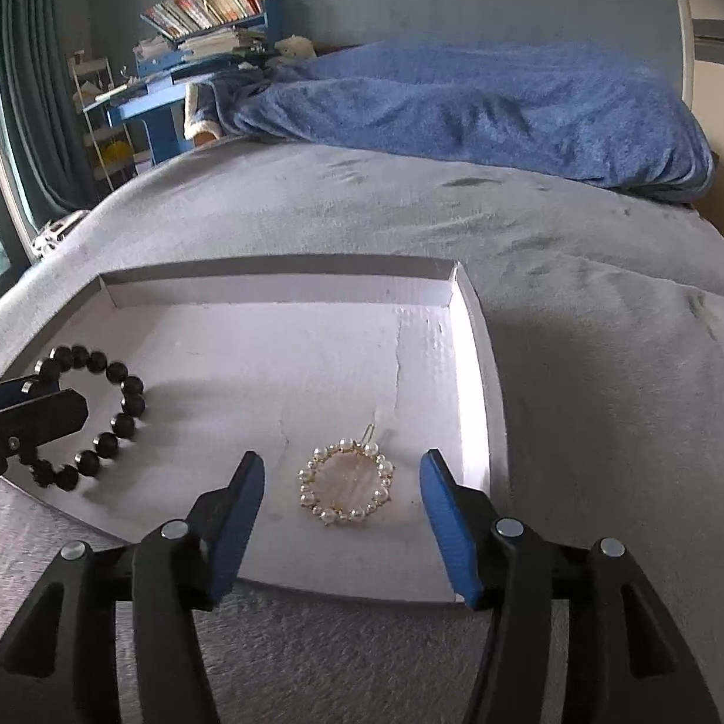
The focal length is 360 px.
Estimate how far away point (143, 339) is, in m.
0.234
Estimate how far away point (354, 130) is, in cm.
71.1
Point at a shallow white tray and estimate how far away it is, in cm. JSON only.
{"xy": [276, 359], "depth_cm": 20.5}
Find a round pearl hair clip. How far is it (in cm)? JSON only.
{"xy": [331, 515], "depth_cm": 13.1}
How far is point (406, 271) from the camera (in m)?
0.216
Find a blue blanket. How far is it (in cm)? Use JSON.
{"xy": [572, 112], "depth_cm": 52.0}
